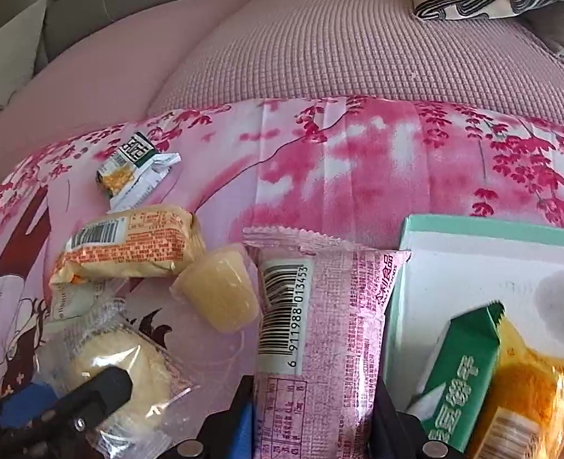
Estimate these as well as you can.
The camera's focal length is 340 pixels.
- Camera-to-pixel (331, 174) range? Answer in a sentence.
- The range from the camera to pixel (331, 174) is 23 centimetres.
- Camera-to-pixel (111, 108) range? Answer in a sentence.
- The range from the camera to pixel (111, 108) is 43 centimetres.
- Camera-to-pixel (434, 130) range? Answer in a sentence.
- The range from the camera to pixel (434, 130) is 23 centimetres.
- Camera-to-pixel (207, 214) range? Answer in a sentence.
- The range from the camera to pixel (207, 214) is 23 centimetres.
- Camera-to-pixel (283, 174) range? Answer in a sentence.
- The range from the camera to pixel (283, 174) is 24 centimetres.
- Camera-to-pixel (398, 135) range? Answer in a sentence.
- The range from the camera to pixel (398, 135) is 23 centimetres.
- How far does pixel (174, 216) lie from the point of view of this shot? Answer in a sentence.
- The depth of pixel (174, 216) is 20 centimetres.
